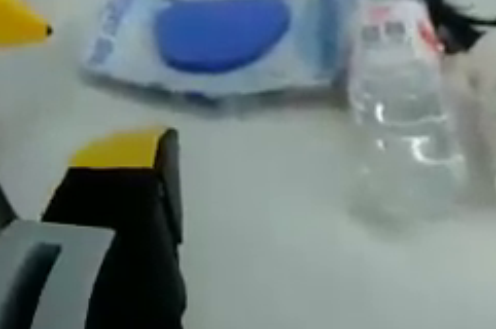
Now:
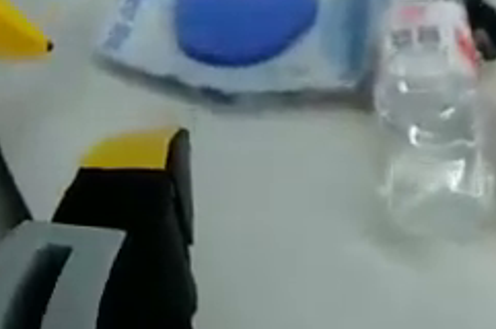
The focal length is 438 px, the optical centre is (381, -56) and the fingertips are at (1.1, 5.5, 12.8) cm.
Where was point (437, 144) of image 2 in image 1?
[408, 124]
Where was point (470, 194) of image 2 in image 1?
[443, 172]
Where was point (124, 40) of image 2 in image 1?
[108, 54]
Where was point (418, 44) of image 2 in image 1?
[386, 37]
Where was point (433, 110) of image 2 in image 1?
[402, 94]
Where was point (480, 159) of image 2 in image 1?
[449, 140]
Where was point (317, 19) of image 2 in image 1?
[291, 27]
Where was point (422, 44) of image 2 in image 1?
[389, 36]
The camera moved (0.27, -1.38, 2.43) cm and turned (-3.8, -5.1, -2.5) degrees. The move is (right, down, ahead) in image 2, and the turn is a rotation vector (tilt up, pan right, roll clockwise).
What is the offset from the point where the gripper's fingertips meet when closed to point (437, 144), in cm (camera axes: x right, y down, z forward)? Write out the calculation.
In image 1: (408, 124)
Lens distortion: too large to triangulate
Depth ≈ 17.5 cm
Right of the camera ≈ 2.4 cm
Down from the camera ≈ 8.7 cm
From the fingertips = (right, down, depth) − fingertips = (2.4, 8.7, 17.5) − (1.1, 5.5, 12.8) = (1.3, 3.2, 4.7) cm
If I closed now, would that point be between the fingertips? no
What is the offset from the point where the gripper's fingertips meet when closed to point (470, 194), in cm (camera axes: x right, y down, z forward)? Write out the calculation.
In image 1: (443, 172)
Lens distortion: too large to triangulate
Depth ≈ 15.5 cm
Right of the camera ≈ 3.6 cm
Down from the camera ≈ 10.2 cm
From the fingertips = (right, down, depth) − fingertips = (3.6, 10.2, 15.5) − (1.1, 5.5, 12.8) = (2.5, 4.7, 2.7) cm
If I closed now, would that point be between the fingertips? no
